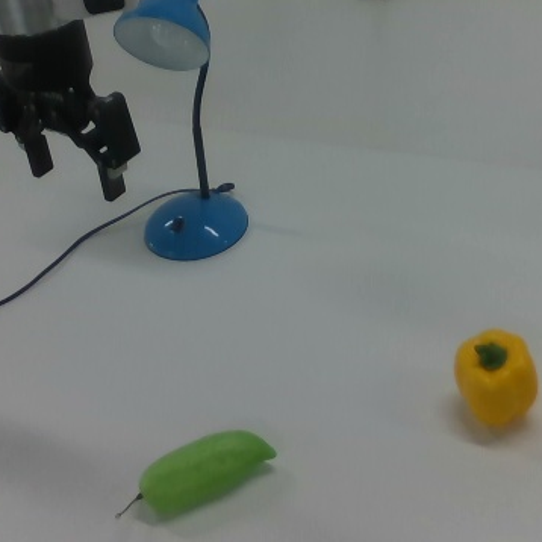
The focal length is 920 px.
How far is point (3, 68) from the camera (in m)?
0.758
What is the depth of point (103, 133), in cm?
76.6
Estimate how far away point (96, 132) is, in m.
0.792
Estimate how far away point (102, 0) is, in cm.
72.7
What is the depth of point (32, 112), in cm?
79.6
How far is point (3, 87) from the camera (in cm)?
82.0
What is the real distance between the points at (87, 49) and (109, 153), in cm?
8.9
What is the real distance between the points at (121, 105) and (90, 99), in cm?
2.8
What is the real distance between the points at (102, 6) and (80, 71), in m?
0.063
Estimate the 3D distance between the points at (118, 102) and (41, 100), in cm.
7.7
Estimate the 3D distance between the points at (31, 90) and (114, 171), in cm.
10.1
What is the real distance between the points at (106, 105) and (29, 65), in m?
0.069
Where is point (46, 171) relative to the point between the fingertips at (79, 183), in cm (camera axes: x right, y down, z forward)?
-3.6, -1.1, 2.2
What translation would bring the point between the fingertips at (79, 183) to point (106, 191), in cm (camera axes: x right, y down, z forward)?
3.2, 0.6, -3.9
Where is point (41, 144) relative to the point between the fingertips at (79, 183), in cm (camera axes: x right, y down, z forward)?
-3.7, -3.7, 0.9
